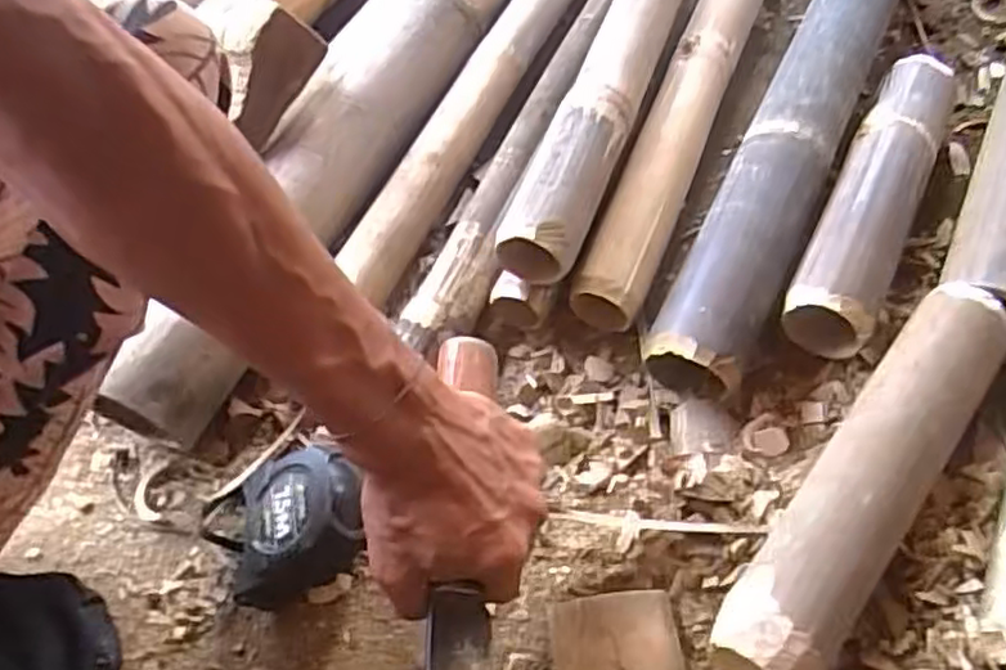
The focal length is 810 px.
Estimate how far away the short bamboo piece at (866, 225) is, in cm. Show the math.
Edges: (937, 60), (808, 354)
Actual size ≈ 25.0 cm
Size in pixels = √((937 - 808)² + (354 - 60)²) = 321 px
Depth = focal length × actual size / size in pixels = 810 × 25.0 / 321 = 63.1 cm
